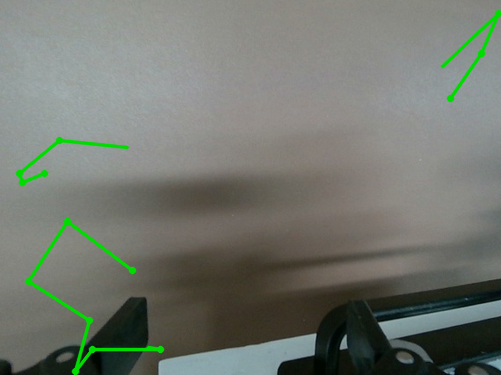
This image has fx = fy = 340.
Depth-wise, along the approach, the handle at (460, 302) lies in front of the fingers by 24 mm.
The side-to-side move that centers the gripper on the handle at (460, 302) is 117 mm right.
